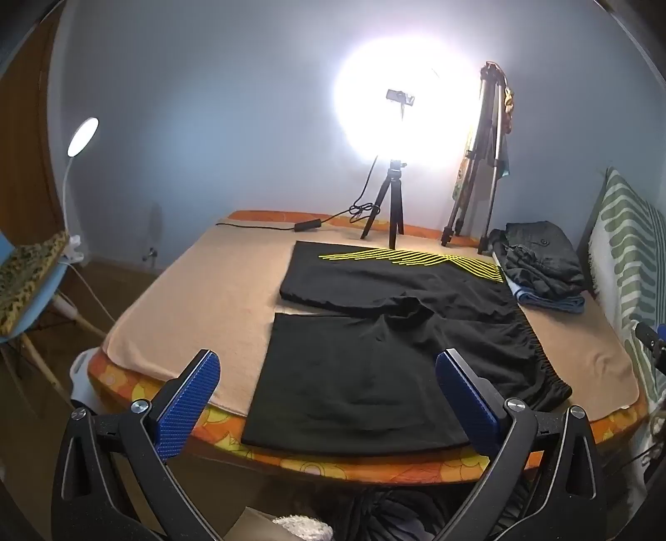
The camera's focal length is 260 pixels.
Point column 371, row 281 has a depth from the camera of 471 mm.
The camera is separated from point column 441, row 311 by 396 mm.
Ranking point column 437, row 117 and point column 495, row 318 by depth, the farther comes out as point column 437, row 117.
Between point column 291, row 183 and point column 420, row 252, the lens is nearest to point column 420, row 252.
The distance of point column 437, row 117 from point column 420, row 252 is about 361 mm.
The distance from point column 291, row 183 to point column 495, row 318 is 629 mm.
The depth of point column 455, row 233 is 686 mm.
